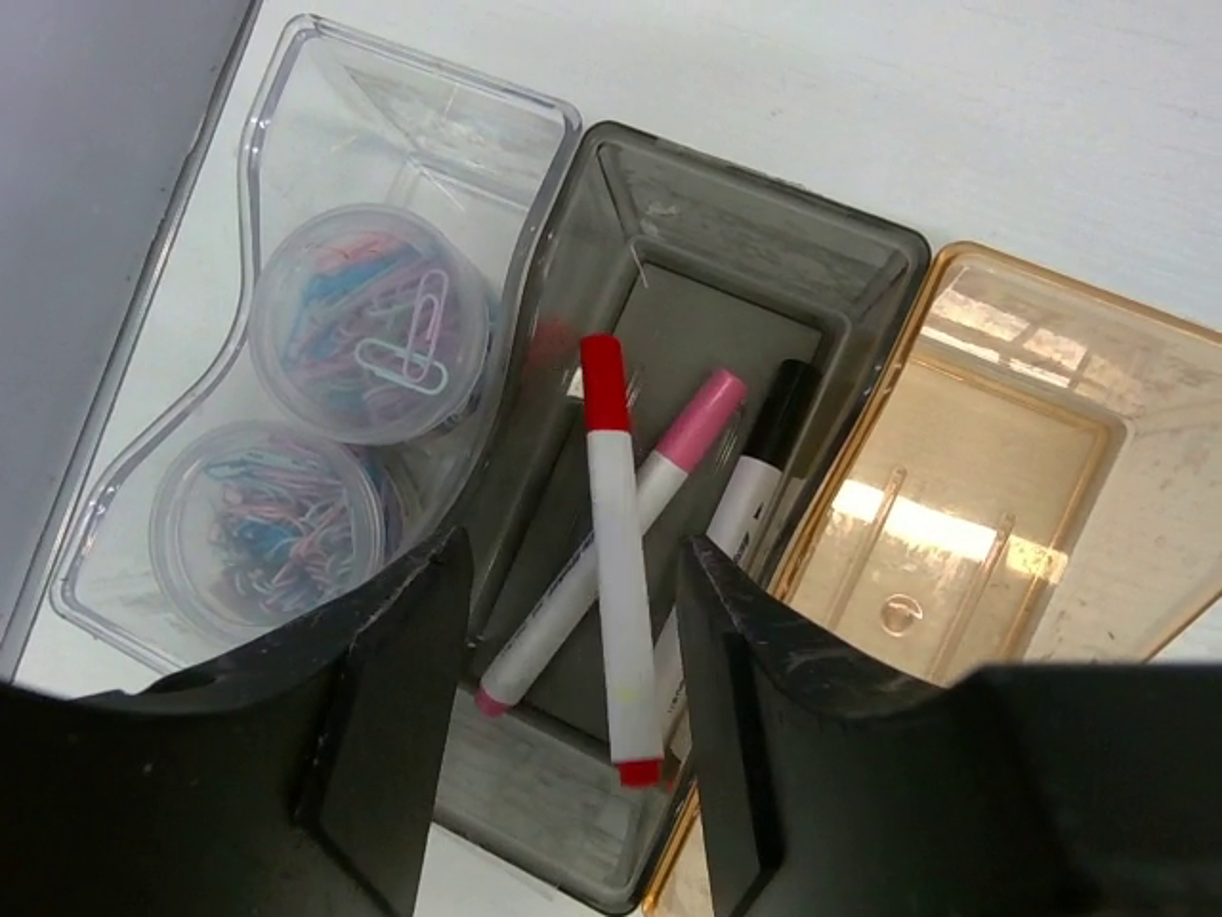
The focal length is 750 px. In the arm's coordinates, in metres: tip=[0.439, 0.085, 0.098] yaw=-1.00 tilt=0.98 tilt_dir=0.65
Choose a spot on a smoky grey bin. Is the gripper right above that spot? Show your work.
Smoky grey bin: at (764, 191)
Where the gripper would land: (597, 547)
Error right in the picture ≈ 0.040 m
Error up in the picture ≈ 0.079 m
Picture right, in the arm's axes = (cos(yaw), sin(yaw)) = (cos(-1.00), sin(-1.00)) = (0.540, -0.841)
Picture up, in the arm's axes = (-sin(yaw), cos(yaw)) = (0.841, 0.540)
Move = error right × picture right + error up × picture up = 0.040 × (0.540, -0.841) + 0.079 × (0.841, 0.540) = (0.088, 0.009) m
New position = tip + move = (0.439, 0.085) + (0.088, 0.009) = (0.527, 0.094) m
Distance to move = √(0.088² + 0.009²) = 0.088 m
Lined up (within 0.02 m)? 0.088 ≥ 0.02, so no
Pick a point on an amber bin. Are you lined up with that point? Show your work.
Amber bin: at (1012, 440)
Where the gripper would land: (597, 547)
Error right in the picture ≈ 0.114 m
Error up in the picture ≈ 0.030 m
Picture right, in the arm's axes = (cos(yaw), sin(yaw)) = (cos(-1.00), sin(-1.00)) = (0.540, -0.841)
Picture up, in the arm's axes = (-sin(yaw), cos(yaw)) = (0.841, 0.540)
Move = error right × picture right + error up × picture up = 0.114 × (0.540, -0.841) + 0.030 × (0.841, 0.540) = (0.087, -0.080) m
New position = tip + move = (0.439, 0.085) + (0.087, -0.080) = (0.526, 0.005) m
Distance to move = √(0.087² + (-0.080)²) = 0.118 m
Lined up (within 0.02 m)? 0.118 ≥ 0.02, so no
